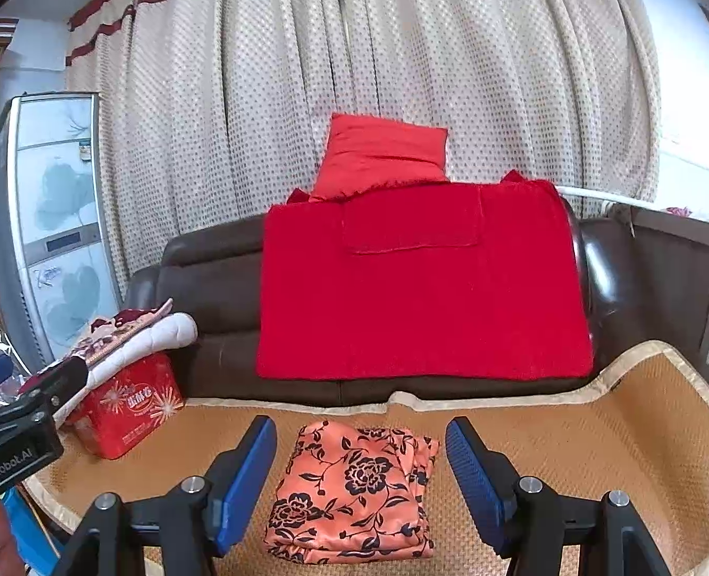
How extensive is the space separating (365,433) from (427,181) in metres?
0.682

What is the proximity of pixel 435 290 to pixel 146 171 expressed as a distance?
4.044ft

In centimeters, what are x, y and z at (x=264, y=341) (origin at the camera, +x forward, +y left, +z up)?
(81.0, 23.5, -13.7)

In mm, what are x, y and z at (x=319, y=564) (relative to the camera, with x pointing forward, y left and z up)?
(308, 48, -362)

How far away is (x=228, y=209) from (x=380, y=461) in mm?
1032

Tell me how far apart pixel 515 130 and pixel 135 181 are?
149.6 cm

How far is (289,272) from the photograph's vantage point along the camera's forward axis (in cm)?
86.1

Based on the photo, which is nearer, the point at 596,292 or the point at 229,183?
the point at 596,292

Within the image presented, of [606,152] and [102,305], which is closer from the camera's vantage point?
[606,152]

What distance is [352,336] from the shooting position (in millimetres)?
777

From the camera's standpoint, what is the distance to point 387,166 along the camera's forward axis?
0.921 meters

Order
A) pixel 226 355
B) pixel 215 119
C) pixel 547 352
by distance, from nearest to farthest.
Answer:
pixel 547 352
pixel 226 355
pixel 215 119

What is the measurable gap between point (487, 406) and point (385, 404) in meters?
0.233

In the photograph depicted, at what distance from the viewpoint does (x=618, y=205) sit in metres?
0.813

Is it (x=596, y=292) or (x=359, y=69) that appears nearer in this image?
(x=596, y=292)

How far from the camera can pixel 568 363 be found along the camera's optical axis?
0.635 meters

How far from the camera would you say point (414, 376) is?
0.716 m

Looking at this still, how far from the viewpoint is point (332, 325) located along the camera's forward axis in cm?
79.6

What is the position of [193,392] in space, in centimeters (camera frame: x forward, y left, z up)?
(81.8, 47.1, -29.1)

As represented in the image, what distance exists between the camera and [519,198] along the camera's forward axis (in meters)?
0.785

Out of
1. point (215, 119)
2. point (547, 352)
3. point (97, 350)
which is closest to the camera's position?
point (97, 350)

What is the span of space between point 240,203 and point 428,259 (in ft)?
2.374

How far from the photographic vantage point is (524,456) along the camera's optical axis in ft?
1.450
